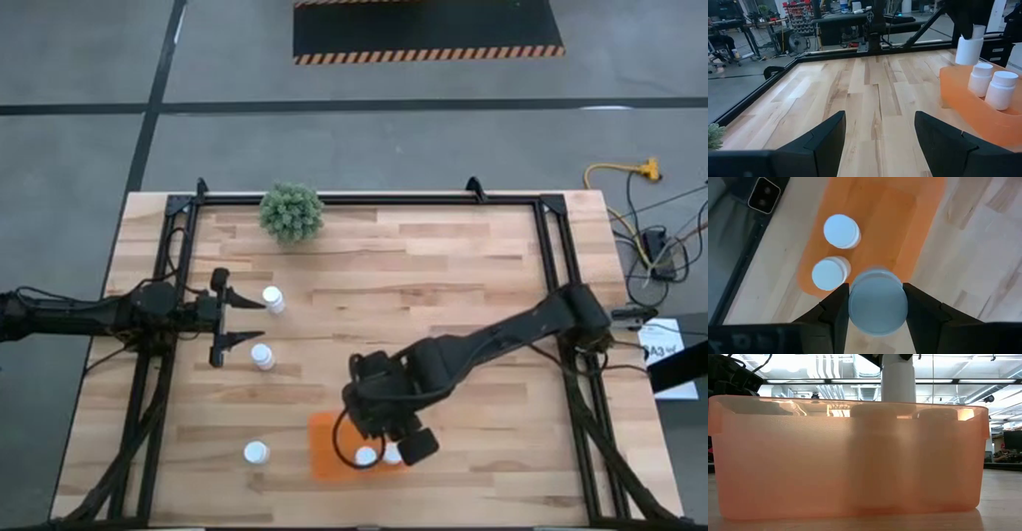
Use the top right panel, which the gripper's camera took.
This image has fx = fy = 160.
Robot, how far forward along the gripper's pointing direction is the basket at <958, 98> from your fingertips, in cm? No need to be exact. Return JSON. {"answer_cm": 19}
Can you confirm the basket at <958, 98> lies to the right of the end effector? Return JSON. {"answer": true}
